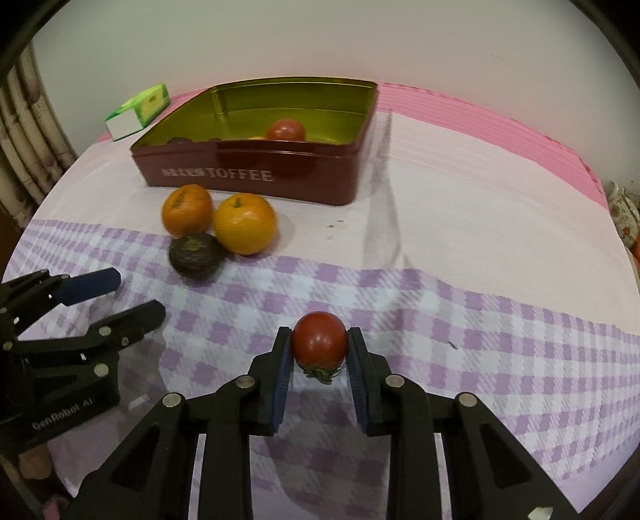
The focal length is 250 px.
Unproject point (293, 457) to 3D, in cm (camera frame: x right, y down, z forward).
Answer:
(-1.2, 9.4, 9.9)

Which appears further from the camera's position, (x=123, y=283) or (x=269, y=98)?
(x=269, y=98)

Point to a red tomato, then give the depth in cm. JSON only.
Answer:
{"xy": [319, 338], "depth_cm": 10.7}

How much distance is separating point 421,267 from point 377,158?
0.12m

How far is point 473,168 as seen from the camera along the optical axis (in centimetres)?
21.0

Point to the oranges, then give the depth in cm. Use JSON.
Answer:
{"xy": [187, 210], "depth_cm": 15.0}

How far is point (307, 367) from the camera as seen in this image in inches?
4.26

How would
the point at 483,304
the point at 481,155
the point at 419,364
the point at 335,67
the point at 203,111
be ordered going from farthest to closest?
the point at 335,67 > the point at 203,111 > the point at 481,155 > the point at 483,304 > the point at 419,364

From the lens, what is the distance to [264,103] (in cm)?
28.0

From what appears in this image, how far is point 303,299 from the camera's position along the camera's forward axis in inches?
5.67

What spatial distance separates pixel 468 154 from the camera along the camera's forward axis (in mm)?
224

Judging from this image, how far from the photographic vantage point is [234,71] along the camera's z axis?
373 millimetres

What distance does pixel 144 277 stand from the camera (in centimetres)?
15.7

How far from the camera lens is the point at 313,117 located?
26.6 cm

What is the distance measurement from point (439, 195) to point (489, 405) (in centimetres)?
16.5

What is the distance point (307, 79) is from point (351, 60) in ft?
0.61

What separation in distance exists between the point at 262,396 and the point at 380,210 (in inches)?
5.84

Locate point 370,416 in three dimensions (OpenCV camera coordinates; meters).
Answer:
(0.016, 0.045, 0.066)

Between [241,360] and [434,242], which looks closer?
[241,360]
